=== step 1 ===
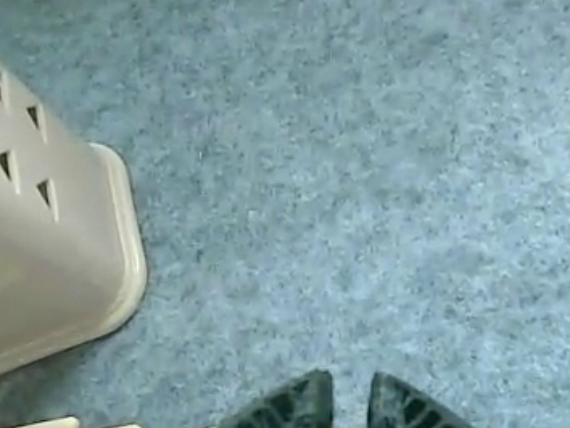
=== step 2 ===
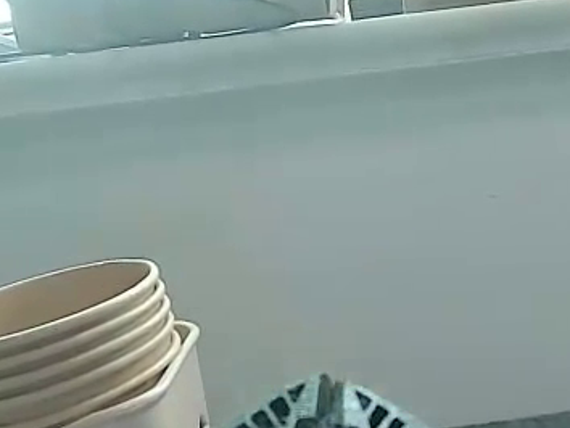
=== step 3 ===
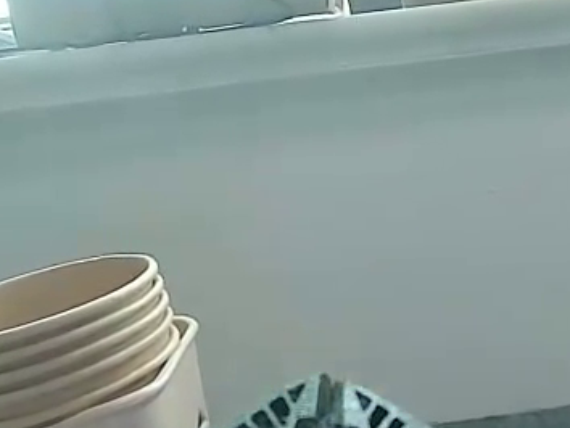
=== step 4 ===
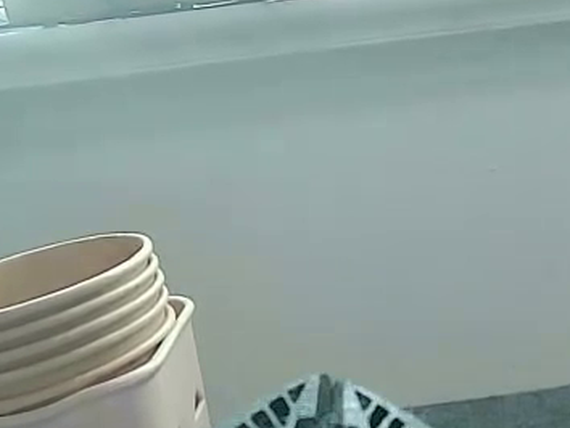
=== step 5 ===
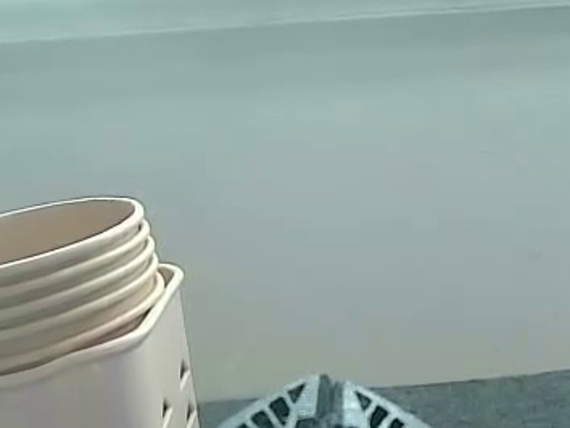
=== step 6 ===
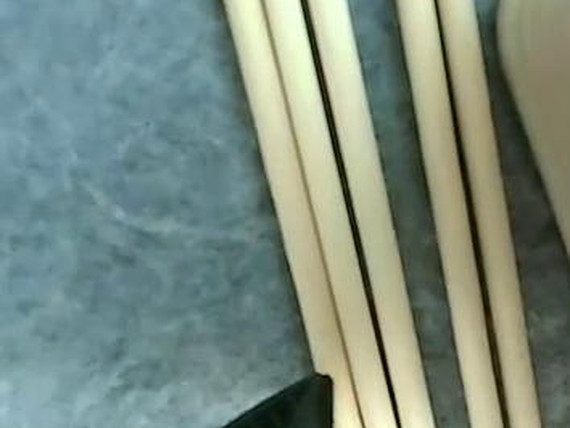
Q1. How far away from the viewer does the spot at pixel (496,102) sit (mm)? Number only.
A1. 123

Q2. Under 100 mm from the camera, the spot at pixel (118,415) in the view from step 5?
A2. No

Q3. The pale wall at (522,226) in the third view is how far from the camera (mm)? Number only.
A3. 451

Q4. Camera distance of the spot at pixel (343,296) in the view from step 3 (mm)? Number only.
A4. 472

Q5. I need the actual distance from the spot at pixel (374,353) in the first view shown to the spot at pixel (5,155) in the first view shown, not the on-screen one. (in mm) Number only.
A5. 111

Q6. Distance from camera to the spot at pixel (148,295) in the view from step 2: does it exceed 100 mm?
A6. Yes

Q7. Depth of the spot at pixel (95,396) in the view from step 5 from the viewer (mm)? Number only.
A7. 201

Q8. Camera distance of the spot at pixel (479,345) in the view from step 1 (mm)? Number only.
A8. 196

